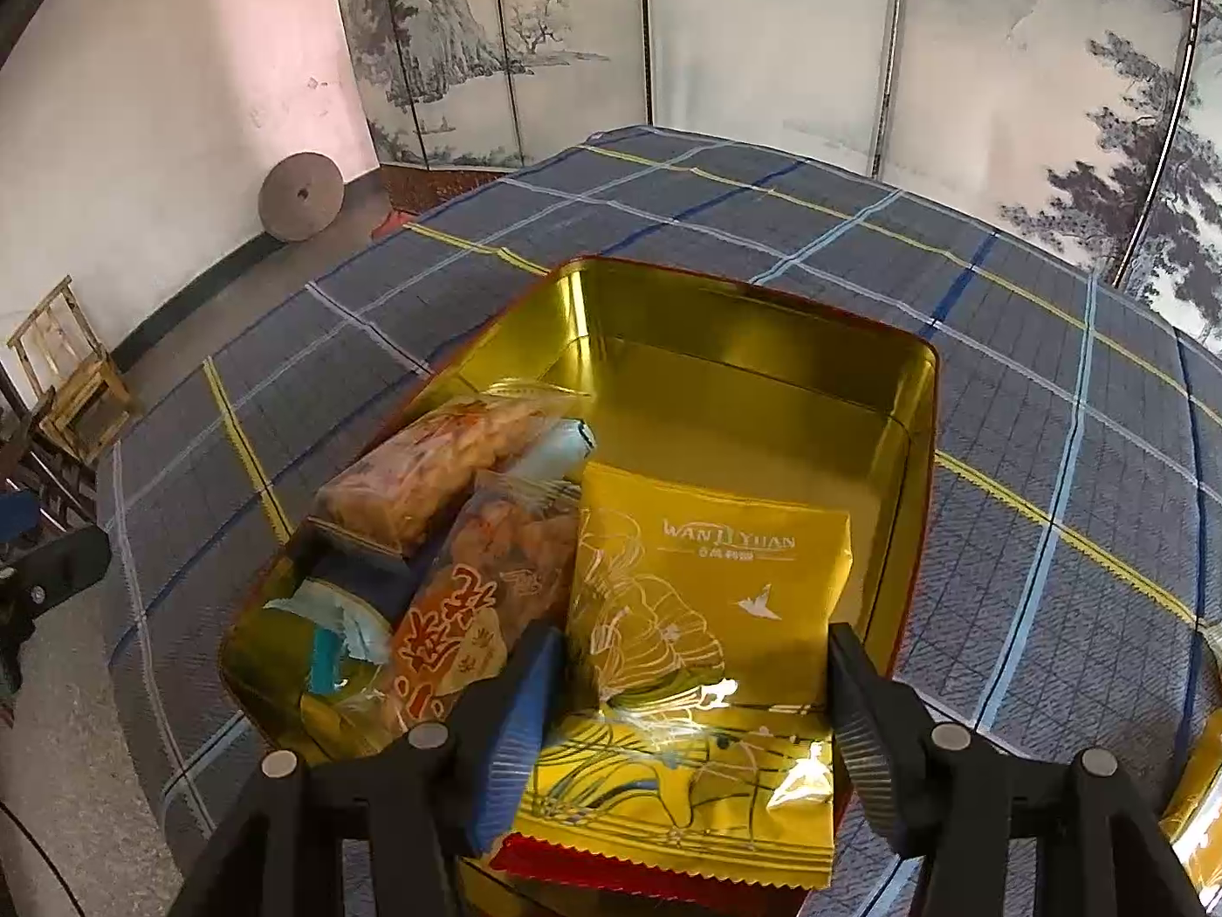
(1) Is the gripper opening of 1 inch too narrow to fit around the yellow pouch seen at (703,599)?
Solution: Yes.
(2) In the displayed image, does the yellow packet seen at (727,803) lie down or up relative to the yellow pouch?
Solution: Down.
